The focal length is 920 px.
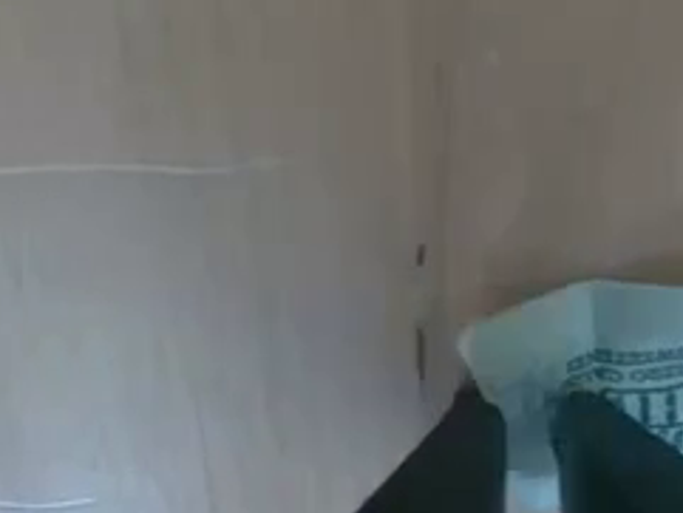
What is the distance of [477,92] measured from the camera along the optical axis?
76 millimetres

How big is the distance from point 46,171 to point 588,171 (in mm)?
48

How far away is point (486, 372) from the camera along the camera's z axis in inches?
3.68

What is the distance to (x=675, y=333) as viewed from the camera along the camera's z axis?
3.62 inches

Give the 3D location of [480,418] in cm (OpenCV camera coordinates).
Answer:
(1.5, 1.7, 9.6)

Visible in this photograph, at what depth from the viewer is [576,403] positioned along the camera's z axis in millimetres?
99

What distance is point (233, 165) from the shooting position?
0.08 metres

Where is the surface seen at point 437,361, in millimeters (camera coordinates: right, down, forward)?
(10, 11, 92)

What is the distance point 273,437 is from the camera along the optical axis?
3.99 inches

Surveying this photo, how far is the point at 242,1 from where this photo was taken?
75 millimetres

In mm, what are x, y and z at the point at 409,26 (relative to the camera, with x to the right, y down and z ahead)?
(6, -18, 74)

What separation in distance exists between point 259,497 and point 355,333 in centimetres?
2.9

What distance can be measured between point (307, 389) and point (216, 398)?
0.40 inches

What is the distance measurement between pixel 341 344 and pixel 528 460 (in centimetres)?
2.7

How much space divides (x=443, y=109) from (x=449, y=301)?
0.02 metres

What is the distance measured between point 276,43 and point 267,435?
0.04m

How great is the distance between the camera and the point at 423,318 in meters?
0.09

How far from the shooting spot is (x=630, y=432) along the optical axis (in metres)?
0.09
